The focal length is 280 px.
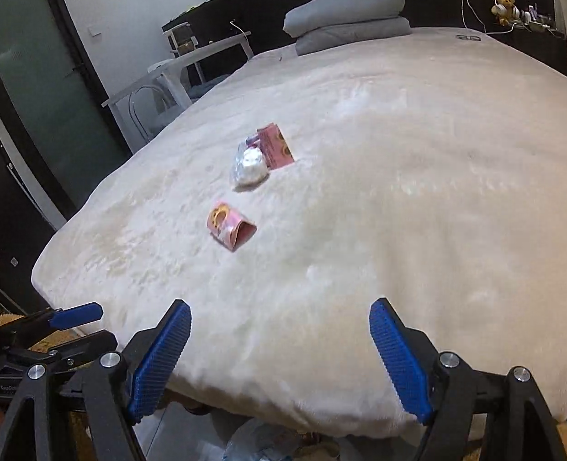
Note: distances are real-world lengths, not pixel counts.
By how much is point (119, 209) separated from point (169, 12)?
7.241 feet

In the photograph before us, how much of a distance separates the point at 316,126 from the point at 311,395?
0.386m

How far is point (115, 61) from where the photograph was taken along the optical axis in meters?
1.409

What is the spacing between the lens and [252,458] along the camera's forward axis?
1.488 feet

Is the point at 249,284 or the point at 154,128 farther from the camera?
the point at 154,128

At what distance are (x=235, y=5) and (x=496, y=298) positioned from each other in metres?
2.228

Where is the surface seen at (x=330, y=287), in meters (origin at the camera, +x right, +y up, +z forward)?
(0.042, -0.050, 0.244)

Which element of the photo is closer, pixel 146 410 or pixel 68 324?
pixel 146 410

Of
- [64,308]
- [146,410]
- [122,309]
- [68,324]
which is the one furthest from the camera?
[64,308]

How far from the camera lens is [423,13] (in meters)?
1.209

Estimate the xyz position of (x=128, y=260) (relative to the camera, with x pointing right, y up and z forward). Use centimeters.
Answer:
(-23.5, -4.5, 37.9)

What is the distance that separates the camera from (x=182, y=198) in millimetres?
444

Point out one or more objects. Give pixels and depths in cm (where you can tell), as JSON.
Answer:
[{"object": "crumpled white tissue", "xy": [252, 168], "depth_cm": 35.8}, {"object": "dark door", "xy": [35, 80]}]

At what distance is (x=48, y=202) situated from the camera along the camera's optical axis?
1.090 m

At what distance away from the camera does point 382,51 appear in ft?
2.830

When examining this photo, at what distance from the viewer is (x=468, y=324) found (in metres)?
0.174

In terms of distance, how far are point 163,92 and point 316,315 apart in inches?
78.30

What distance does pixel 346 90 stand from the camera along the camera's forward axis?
1.787 feet
